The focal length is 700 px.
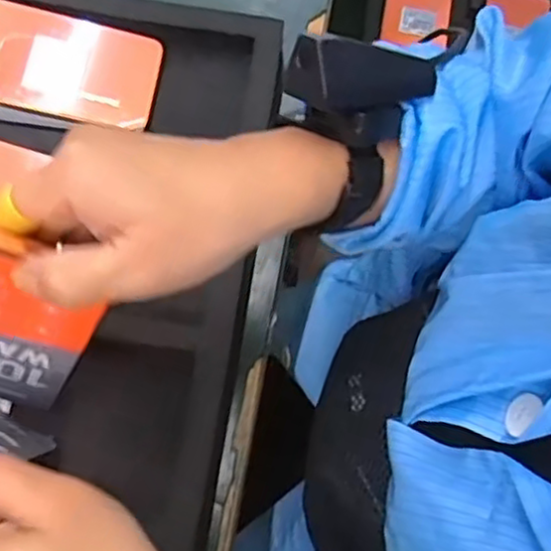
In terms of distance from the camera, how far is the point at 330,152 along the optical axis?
32.1 cm

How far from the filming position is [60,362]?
377 mm

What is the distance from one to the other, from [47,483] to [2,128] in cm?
26.7

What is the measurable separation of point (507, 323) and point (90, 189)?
0.18 meters

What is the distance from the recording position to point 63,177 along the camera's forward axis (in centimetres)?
27.7

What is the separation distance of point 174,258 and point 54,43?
0.28 m

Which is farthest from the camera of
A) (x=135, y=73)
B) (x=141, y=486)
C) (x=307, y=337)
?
(x=307, y=337)

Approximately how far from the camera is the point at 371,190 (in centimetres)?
33.6

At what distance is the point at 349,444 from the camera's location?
0.42 meters

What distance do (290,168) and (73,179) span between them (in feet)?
0.30

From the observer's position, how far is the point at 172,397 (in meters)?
0.44

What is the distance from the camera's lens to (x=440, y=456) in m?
0.32

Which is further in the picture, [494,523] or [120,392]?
[120,392]

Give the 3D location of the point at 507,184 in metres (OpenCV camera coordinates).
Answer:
(0.123, -0.048, 0.362)

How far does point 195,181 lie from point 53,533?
15.0 centimetres

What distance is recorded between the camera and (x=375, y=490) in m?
0.41

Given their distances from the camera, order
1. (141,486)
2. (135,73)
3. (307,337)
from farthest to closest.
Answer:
(307,337), (135,73), (141,486)

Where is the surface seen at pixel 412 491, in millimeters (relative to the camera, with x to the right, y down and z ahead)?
(62, 98, 315)

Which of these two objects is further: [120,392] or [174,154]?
[120,392]

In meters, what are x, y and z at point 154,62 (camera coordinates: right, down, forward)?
(-0.086, -0.153, 0.503)

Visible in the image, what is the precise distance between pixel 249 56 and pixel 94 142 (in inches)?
9.98

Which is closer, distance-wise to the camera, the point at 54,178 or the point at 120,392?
the point at 54,178

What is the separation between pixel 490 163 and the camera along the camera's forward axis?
35.9 centimetres
